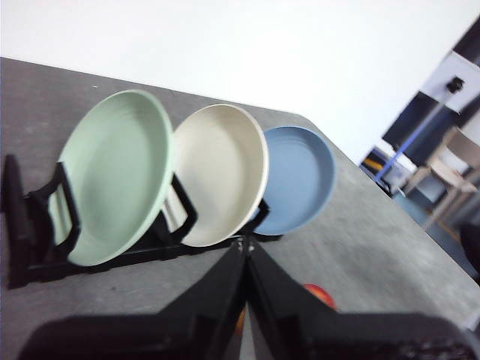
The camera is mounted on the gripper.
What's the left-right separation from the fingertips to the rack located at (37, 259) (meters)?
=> From here, 0.220 m left.
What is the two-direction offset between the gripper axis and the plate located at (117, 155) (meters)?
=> Move the gripper 0.155 m left and 0.045 m down.
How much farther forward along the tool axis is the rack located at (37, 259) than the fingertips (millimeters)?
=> 196 mm along the approach axis.
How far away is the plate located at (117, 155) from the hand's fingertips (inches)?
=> approx 12.9 in
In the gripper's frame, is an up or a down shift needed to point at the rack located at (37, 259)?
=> For pointing at the rack located at (37, 259), the required vertical shift in the gripper's frame is down.
